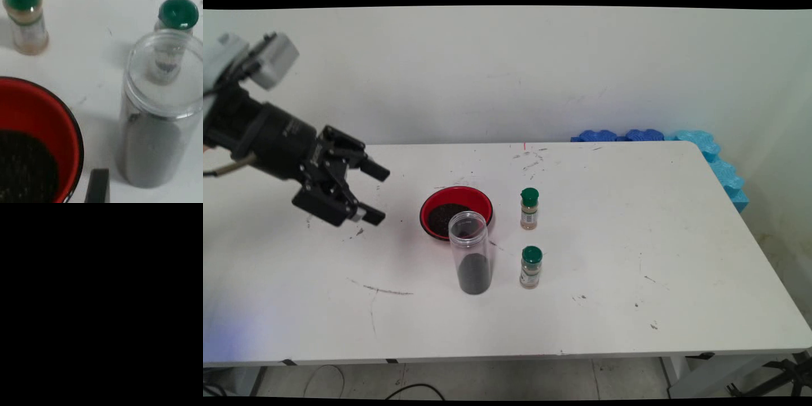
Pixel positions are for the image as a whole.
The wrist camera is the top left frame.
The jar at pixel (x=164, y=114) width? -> approx. 5.8 cm
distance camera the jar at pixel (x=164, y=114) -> approx. 31.2 cm
